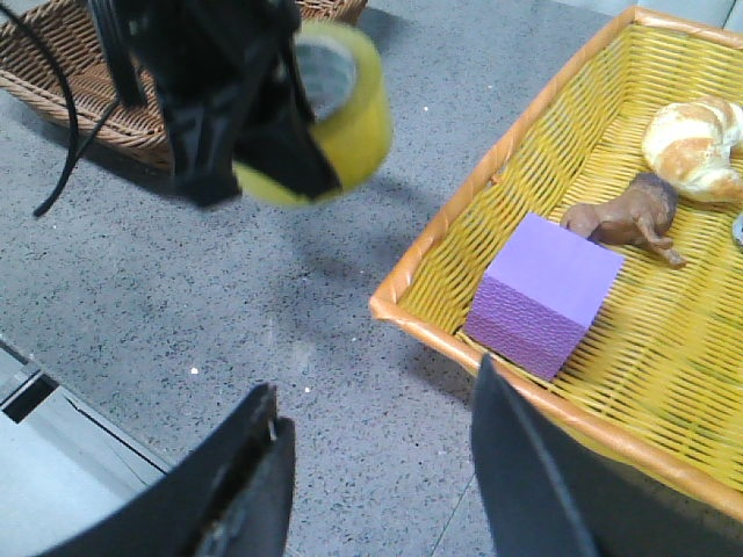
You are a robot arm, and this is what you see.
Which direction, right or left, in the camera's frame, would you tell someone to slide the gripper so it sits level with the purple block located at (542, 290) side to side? right
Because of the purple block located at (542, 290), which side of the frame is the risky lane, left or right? right
